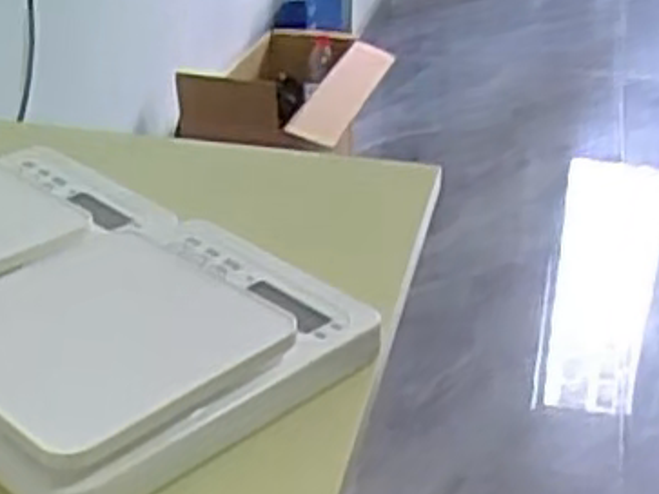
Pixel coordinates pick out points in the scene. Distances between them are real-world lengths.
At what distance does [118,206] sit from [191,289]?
11.7 centimetres

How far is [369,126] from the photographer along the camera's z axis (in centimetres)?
262.4

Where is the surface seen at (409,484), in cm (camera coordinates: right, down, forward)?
(10.9, 32.4, 154.4)

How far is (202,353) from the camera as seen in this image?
19.51 inches

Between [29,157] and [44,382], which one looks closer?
[44,382]

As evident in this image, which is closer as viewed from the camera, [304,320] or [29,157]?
[304,320]

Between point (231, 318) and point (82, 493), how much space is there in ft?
0.37

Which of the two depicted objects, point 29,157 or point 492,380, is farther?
point 492,380

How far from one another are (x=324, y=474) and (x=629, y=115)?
2.42 m

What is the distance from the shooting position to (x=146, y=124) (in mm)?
2869

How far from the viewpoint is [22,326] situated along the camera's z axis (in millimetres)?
483

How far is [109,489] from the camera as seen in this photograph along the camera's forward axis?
414mm

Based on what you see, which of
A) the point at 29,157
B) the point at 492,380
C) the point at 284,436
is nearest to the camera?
the point at 284,436

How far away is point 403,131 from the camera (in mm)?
2631

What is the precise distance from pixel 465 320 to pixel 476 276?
0.486ft

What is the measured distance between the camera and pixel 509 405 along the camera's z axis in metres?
1.74

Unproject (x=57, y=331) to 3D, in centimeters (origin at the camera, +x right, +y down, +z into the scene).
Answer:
(-11.9, 3.7, 48.6)

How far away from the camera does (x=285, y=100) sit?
2.08 m

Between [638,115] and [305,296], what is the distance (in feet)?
8.07

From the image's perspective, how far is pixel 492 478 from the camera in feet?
5.17

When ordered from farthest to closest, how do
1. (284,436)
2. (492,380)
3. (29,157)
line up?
1. (492,380)
2. (29,157)
3. (284,436)

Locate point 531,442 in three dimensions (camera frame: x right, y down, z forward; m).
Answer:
(0.294, 0.285, 1.653)

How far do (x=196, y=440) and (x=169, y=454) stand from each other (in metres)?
0.01
